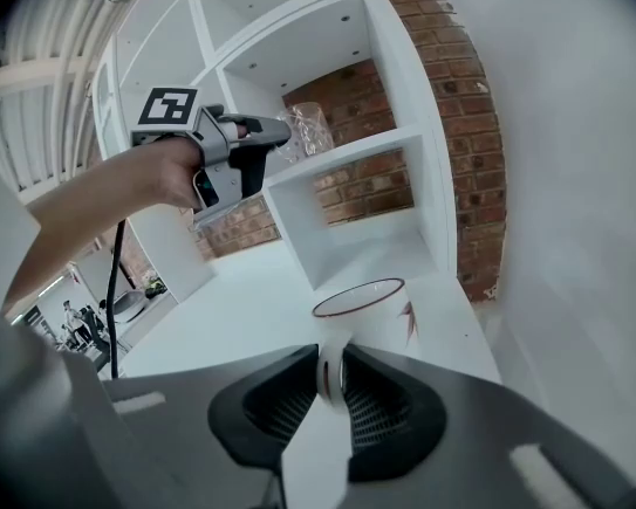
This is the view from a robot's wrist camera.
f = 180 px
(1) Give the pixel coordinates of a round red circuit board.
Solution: not visible
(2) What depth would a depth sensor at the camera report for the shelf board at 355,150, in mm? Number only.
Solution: 229
